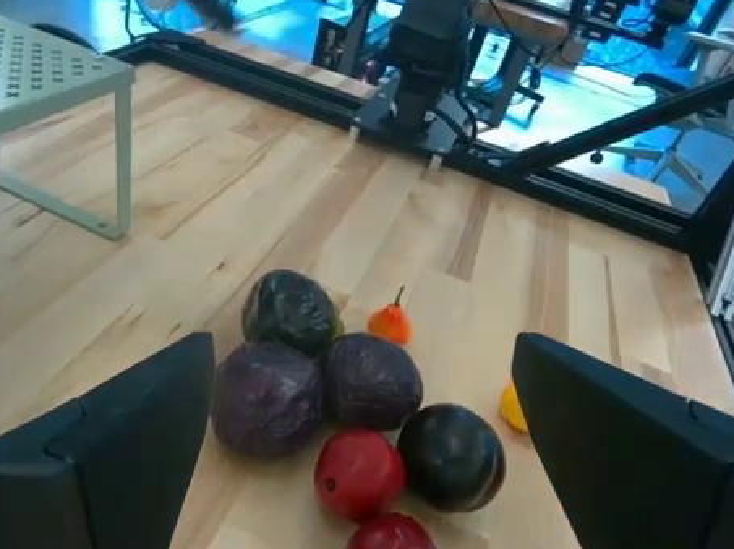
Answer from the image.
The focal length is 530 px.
the dark red fruit @ <360, 468> aperture needed (centimeters)	4
range to the dark red fruit @ <360, 468> (centimeters)	26
